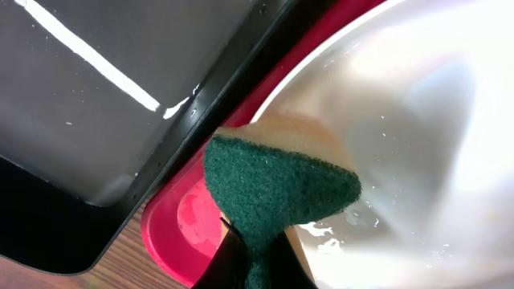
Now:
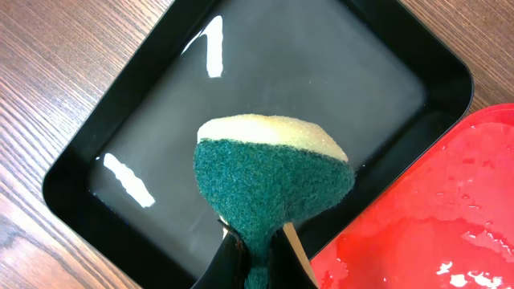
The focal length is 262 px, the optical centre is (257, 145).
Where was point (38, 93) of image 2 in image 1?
out of view
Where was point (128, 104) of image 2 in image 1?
out of view
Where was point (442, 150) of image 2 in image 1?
out of view
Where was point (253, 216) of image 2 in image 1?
moved
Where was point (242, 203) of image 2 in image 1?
moved
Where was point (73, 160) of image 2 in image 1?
out of view
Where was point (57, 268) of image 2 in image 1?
out of view
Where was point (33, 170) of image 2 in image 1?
out of view
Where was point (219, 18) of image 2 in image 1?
out of view
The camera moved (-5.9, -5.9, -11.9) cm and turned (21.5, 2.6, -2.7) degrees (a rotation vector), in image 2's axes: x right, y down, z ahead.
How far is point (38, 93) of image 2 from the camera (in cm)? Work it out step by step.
Same point in image 1: out of view, so can't triangulate
Depth: about 22.4 cm
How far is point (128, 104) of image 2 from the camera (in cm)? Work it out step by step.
Same point in image 1: out of view, so can't triangulate
Depth: about 20.8 cm
